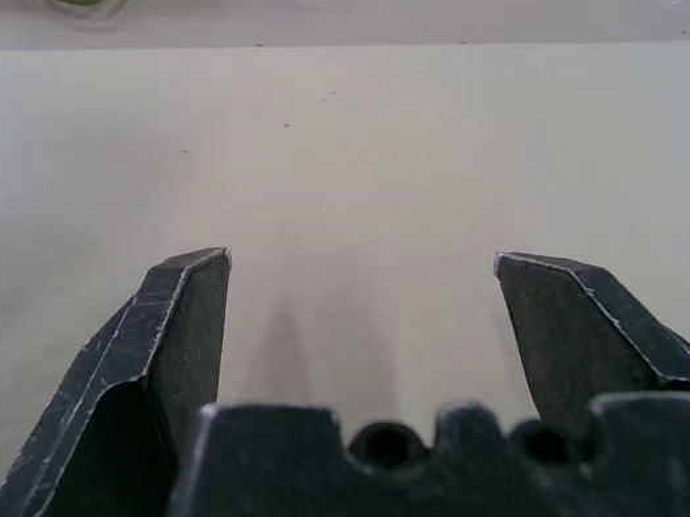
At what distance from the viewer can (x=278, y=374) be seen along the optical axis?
121 mm

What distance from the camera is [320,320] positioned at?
0.439 feet

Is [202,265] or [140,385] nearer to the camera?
[140,385]

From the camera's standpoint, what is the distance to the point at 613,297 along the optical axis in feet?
0.241

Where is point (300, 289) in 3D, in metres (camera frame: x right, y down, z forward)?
(-0.012, 0.009, 0.140)

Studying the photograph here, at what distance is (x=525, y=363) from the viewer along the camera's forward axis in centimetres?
10.2

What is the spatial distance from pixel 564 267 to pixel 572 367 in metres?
0.015

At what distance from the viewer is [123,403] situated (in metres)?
0.060

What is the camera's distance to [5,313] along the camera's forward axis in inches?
5.11

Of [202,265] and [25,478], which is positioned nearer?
[25,478]

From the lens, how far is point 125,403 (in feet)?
0.196

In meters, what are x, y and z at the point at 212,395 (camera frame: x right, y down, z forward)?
(-0.026, 0.027, 0.102)

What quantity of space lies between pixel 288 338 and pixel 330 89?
0.425 ft

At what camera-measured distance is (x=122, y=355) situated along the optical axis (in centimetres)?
6.2

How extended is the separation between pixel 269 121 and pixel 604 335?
158mm

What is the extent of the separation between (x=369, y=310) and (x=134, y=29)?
20.9 centimetres

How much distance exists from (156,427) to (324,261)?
0.295ft

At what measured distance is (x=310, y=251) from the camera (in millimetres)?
150

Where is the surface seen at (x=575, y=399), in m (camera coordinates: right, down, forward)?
(0.034, 0.021, 0.077)
